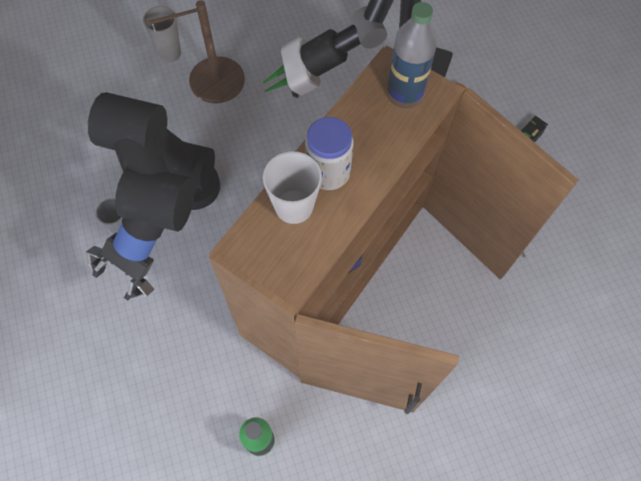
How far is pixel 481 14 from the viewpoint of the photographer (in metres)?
1.787

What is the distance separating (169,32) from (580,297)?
108.6cm

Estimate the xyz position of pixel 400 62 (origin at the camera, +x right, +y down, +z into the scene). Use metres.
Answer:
(0.125, -0.280, 1.014)

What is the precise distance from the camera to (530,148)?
1085 mm

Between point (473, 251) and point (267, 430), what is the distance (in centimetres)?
62.3

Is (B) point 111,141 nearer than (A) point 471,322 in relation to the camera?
Yes

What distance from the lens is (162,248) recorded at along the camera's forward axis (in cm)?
149.8

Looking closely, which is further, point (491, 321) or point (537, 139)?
point (537, 139)

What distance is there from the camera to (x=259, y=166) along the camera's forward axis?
1.588 m

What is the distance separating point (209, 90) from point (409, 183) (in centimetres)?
68.7

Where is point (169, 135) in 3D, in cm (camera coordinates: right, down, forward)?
(-28.6, -19.8, 122.3)

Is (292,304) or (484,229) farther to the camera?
(484,229)

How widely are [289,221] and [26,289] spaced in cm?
76.9

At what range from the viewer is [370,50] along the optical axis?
1732 mm

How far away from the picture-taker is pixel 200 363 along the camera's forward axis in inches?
54.83

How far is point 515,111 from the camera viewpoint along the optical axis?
1659 mm

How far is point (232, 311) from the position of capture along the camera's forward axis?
4.071 feet
